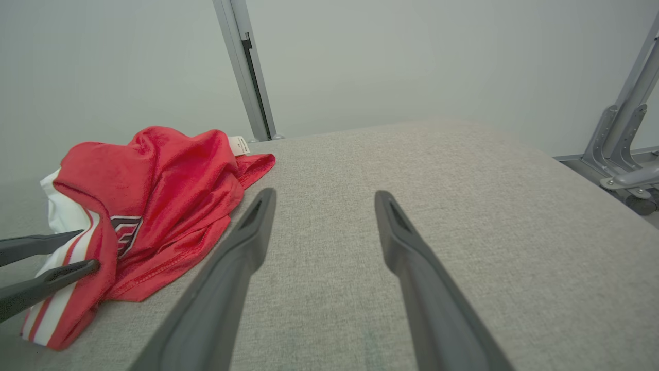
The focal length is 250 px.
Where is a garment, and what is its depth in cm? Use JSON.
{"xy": [150, 192], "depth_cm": 21.3}
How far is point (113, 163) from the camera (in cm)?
19.3
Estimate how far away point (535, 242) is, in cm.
18.9
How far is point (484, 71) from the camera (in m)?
0.607
